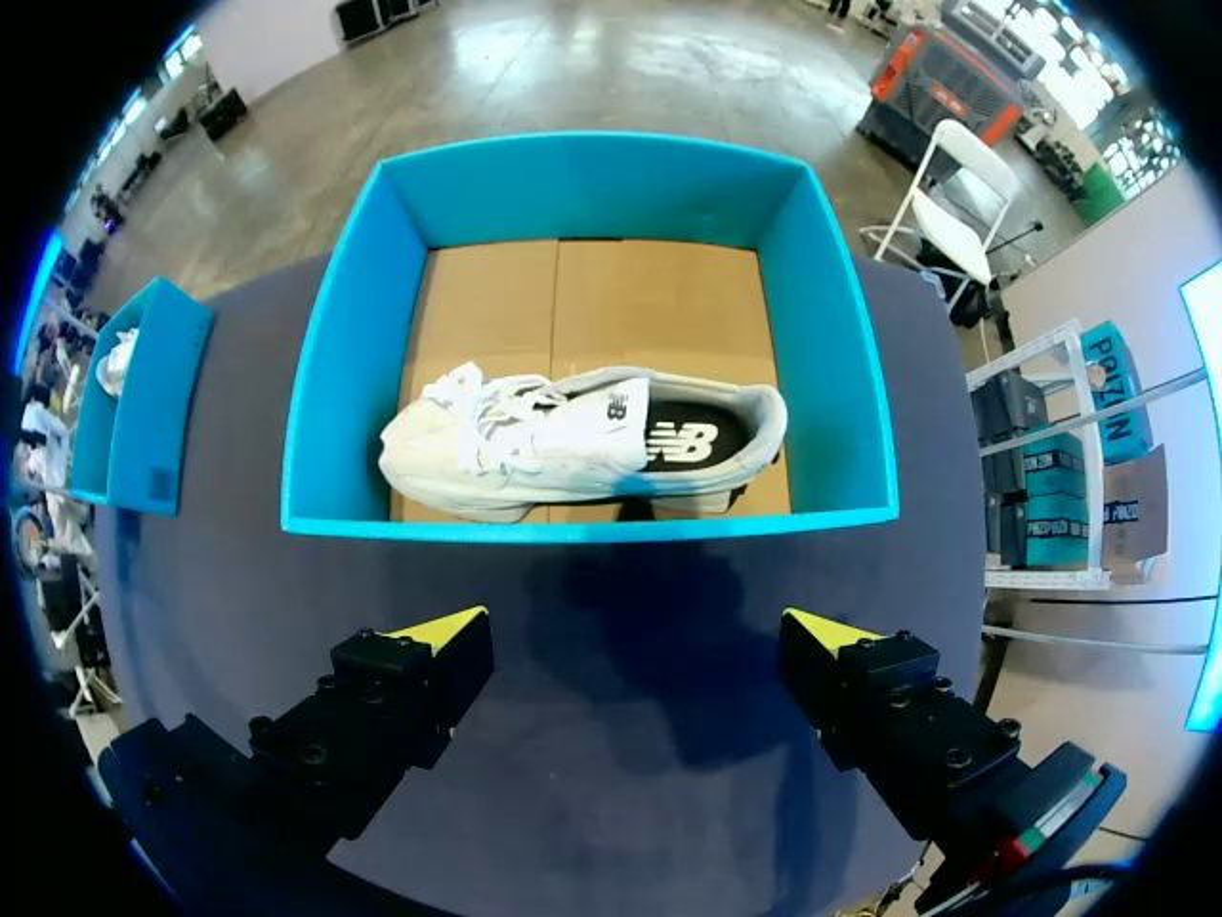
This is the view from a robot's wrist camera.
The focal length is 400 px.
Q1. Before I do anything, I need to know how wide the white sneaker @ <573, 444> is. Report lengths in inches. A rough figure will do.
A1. Approx. 3 in.

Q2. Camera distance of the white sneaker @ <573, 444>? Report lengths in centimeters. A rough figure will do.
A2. Approx. 22 cm.

